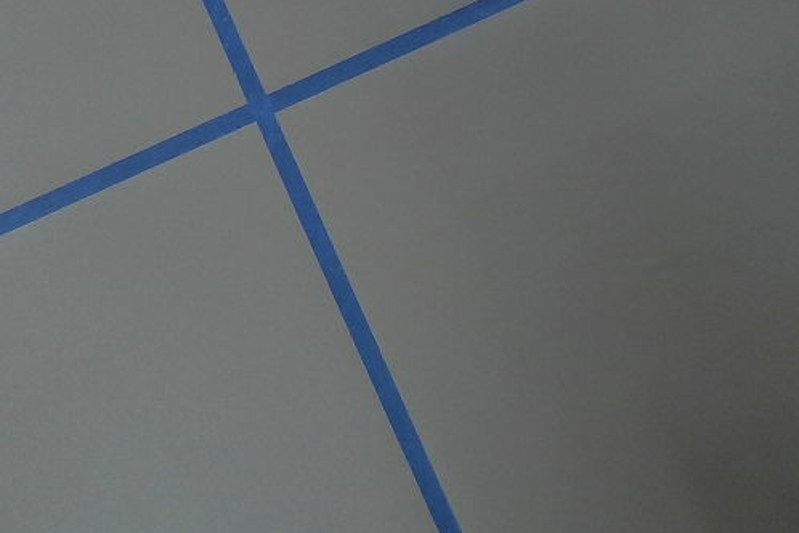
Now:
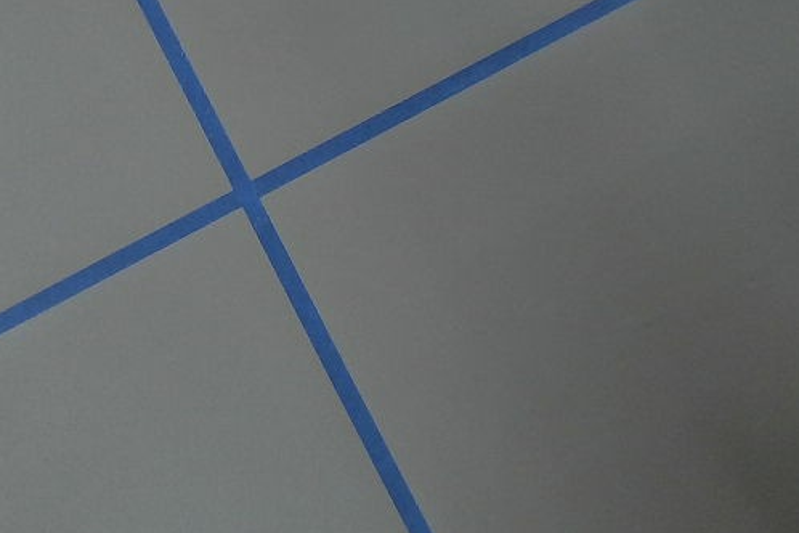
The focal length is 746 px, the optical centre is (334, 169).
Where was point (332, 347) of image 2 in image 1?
[341, 270]
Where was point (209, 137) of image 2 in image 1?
[226, 46]
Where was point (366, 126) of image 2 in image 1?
[390, 45]
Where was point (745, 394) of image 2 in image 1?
[754, 342]
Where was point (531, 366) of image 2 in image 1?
[541, 301]
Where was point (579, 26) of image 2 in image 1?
out of view
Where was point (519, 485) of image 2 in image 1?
[519, 418]
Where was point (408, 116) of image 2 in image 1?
[434, 38]
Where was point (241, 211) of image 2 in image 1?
[254, 125]
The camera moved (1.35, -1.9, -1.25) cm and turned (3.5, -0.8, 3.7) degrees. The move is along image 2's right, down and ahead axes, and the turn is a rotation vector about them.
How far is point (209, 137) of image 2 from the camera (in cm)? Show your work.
In image 1: (226, 46)
Lens distortion: small
Without the rotation = (226, 46) rotated by (-3.5, 0.8, -3.7) degrees = (231, 99)
Disparity in y = 99 − 137 = -38 px
Pixels from centre = 99 − 169 = -70 px
Depth = (focal length × move down − pixels from centre × move ahead) / disparity = (746 × (-1.9) − (-70) × (-1.25)) / (-38) = (-1417.4 − 87.5) / (-38) = -1504.9 / (-38) = 39.6 cm
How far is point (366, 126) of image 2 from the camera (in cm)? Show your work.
In image 1: (390, 45)
Lens distortion: small
Without the rotation = (390, 45) rotated by (-3.5, 0.8, -3.7) degrees = (393, 88)
Disparity in y = 88 − 126 = -38 px
Pixels from centre = 88 − 169 = -81 px
Depth = (focal length × move down − pixels from centre × move ahead) / disparity = (746 × (-1.9) − (-81) × (-1.25)) / (-38) = (-1417.4 − 101.25) / (-38) = -1518.65 / (-38) = 40.0 cm
